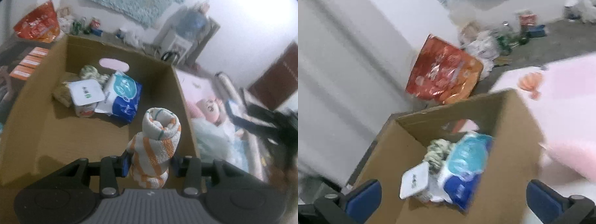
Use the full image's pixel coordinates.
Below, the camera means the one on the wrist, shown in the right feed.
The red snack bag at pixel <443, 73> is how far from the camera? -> It's roughly 5 feet from the lens.
